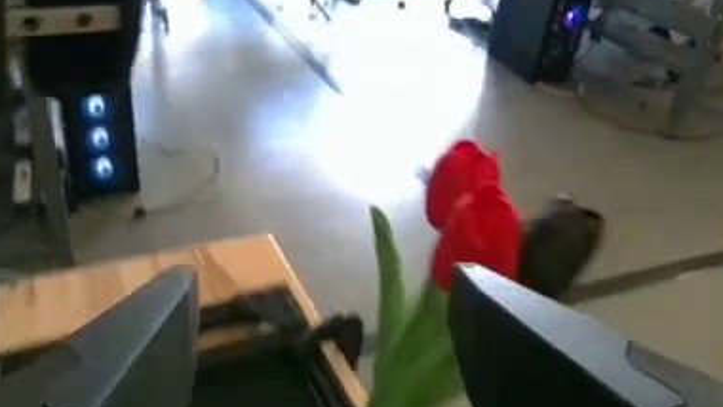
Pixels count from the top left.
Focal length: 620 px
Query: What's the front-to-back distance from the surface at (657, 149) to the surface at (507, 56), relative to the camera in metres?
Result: about 0.55 metres
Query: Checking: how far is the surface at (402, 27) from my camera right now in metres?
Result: about 3.80 metres
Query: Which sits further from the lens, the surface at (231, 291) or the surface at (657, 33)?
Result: the surface at (657, 33)
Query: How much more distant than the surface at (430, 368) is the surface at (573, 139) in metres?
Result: about 2.53 metres
